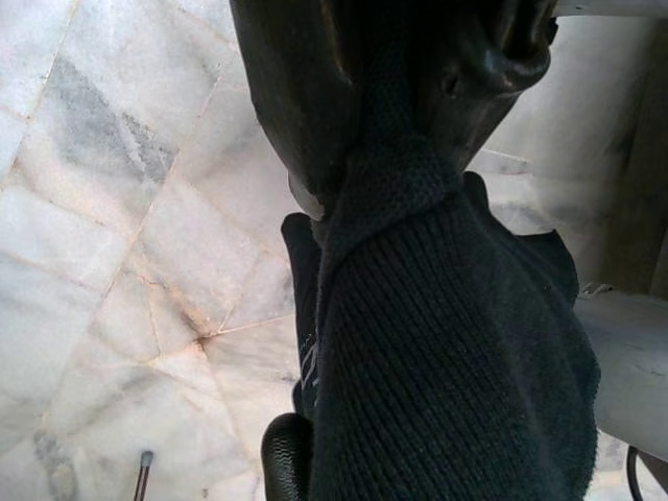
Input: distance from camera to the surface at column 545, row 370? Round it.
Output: About 0.08 m from the camera.
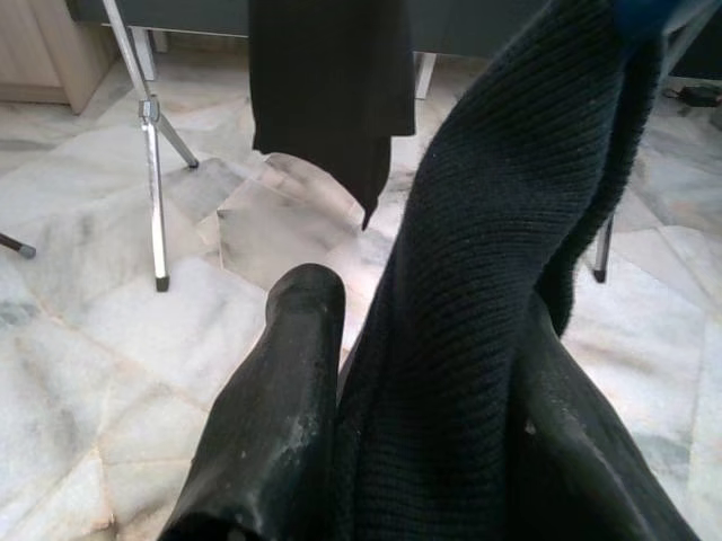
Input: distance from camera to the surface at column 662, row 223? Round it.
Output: About 1.30 m from the camera.
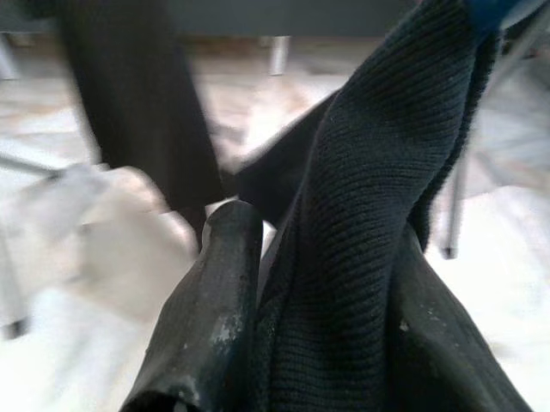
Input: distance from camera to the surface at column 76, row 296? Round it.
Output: About 0.74 m from the camera.
